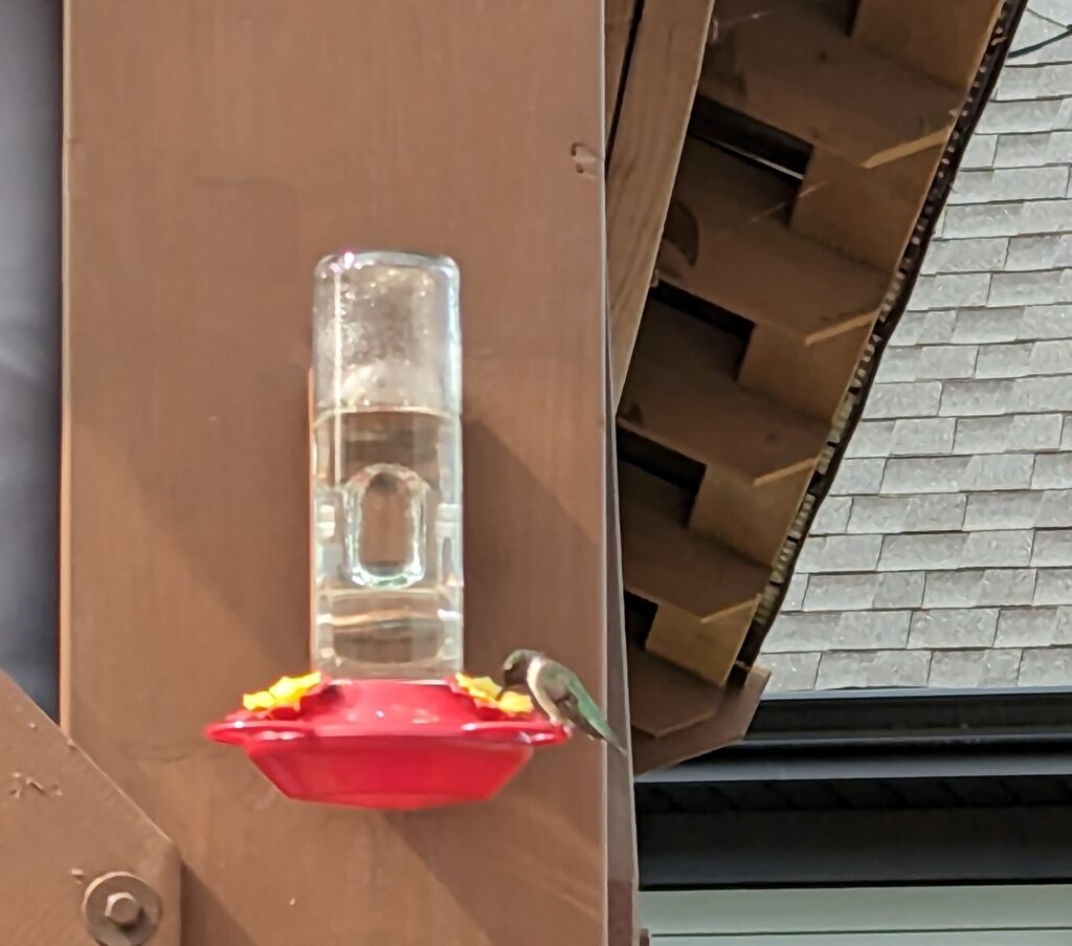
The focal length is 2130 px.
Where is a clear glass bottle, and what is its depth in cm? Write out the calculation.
Location: (386, 467)
Edge pixels: (386, 253), (389, 674)
Size in pixels = √((389 − 386)² + (674 − 253)²) = 421 px
Physical size ≈ 22.2 cm
Depth = focal length × physical size ÷ size in pixels = 2130 × 22.2 ÷ 421 = 112.3 cm
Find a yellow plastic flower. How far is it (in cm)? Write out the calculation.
Location: (281, 693)
Edge pixels: (244, 707), (320, 678)
Size in pixels = √((320 − 244)² + (707 − 678)²) = 81 px
Physical size ≈ 3.8 cm
Depth = focal length × physical size ÷ size in pixels = 2130 × 3.8 ÷ 81 = 99.9 cm
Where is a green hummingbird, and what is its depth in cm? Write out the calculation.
Location: (559, 694)
Edge pixels: (509, 656), (624, 747)
Size in pixels = √((624 − 509)² + (747 − 656)²) = 147 px
Physical size ≈ 7.1 cm
Depth = focal length × physical size ÷ size in pixels = 2130 × 7.1 ÷ 147 = 102.9 cm
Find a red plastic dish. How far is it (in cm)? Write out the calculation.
Location: (388, 745)
Edge pixels: (208, 734), (562, 741)
Size in pixels = √((562 − 208)² + (741 − 734)²) = 354 px
Physical size ≈ 16.3 cm
Depth = focal length × physical size ÷ size in pixels = 2130 × 16.3 ÷ 354 = 98.1 cm
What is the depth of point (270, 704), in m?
1.003
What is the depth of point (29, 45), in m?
1.190
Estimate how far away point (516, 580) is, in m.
1.139
